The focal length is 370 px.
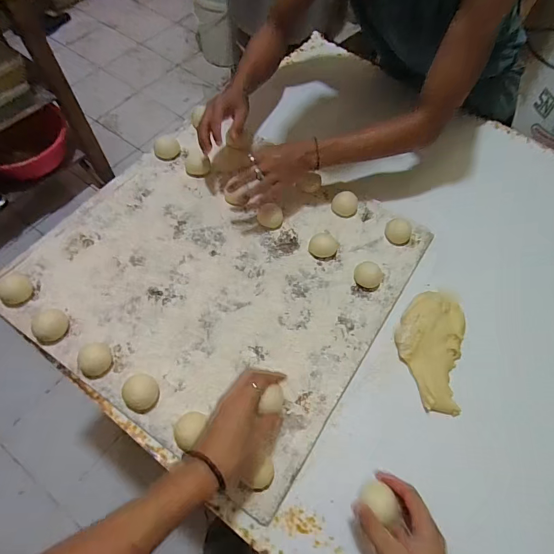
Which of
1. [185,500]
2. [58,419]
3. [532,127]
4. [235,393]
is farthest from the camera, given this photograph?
[532,127]

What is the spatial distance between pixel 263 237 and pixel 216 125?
212 mm

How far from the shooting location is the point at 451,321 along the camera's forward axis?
619 mm

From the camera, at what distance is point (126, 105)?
214.6cm

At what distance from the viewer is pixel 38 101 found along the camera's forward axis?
1354mm

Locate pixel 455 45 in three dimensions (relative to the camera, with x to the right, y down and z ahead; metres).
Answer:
(0.272, -0.354, 0.569)

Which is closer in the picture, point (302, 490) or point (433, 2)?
point (302, 490)

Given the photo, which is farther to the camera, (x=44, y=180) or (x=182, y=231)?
(x=44, y=180)

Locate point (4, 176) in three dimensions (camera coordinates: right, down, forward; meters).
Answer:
(-1.050, -0.387, 1.439)

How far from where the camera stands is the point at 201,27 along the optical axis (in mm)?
2358

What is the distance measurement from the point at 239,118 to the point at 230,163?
0.127m

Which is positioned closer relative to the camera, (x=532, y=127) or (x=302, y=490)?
(x=302, y=490)

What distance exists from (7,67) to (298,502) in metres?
1.549

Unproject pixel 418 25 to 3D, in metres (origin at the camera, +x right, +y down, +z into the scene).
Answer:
(0.243, -0.433, 0.641)

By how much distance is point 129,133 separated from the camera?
81.47 inches

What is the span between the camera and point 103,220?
0.692 metres

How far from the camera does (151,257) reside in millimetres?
665

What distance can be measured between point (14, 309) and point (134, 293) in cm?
18.6

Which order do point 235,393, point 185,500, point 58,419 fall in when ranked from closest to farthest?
point 185,500 → point 235,393 → point 58,419

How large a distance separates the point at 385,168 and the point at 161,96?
1.904 m

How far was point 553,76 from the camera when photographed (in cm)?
166.7

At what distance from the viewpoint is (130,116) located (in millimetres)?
2128

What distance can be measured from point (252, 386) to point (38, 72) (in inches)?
56.90
